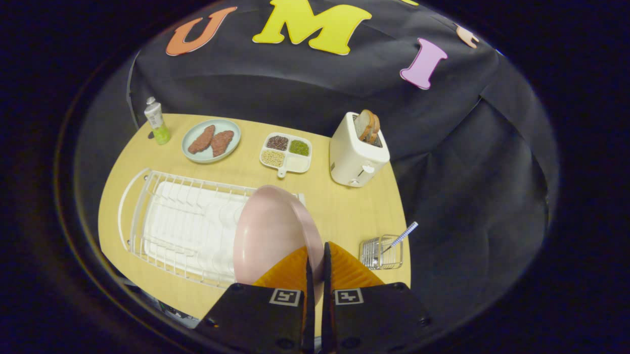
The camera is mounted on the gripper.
- From the viewpoint of this shot, is the pink plate at (270, 233) under 40cm away? True or false?
= true
- Can you see whether the wooden table at (340, 208) or the white toaster at (356, 151) is farther from the camera?
= wooden table
- Give the 3D distance separating the wooden table at (340, 208) and the white toaster at (356, 151). Measure in cm. Leave out the unit.
= 20.0
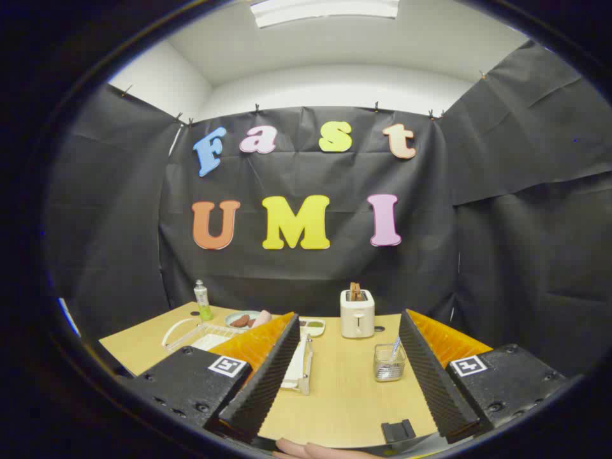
- From the viewpoint of this shot, is the white two-slot toaster at (357, 313) under 92cm away? True or false?
= true
- Can you see whether pixel (352, 317) or the small tray at (312, 326) is farther from the camera?
= small tray at (312, 326)
- Give the 3D distance separating pixel (331, 234) and the small tray at (312, 326). Measure in cm. Leave out the unit.
= 51.3
